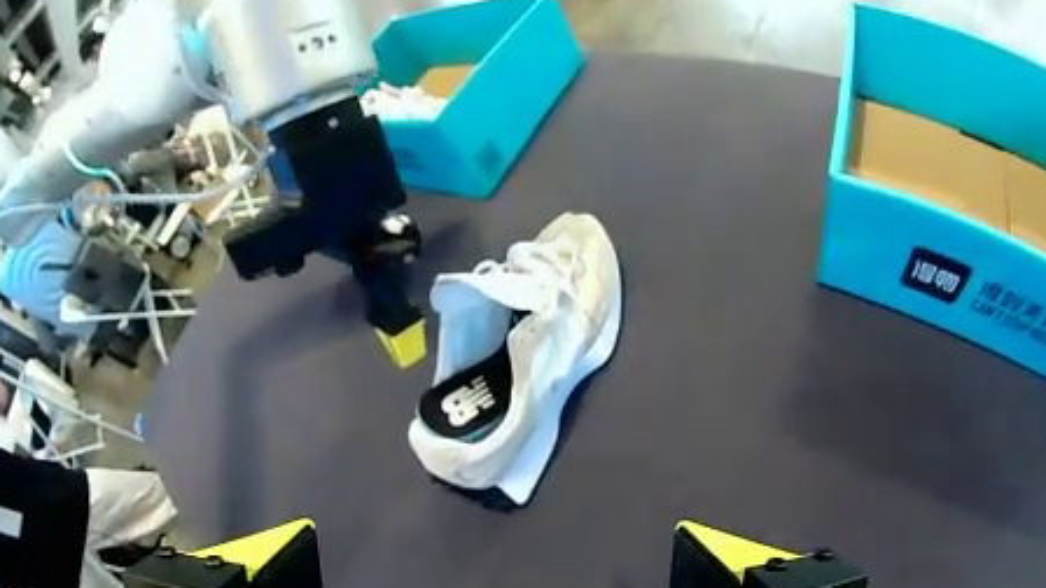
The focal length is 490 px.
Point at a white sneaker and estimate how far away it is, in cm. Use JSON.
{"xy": [528, 325], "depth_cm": 37.4}
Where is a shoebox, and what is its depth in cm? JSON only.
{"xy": [503, 57], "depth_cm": 54.0}
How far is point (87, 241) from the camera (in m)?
1.905
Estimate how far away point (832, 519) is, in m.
0.303
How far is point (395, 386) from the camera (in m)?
0.553
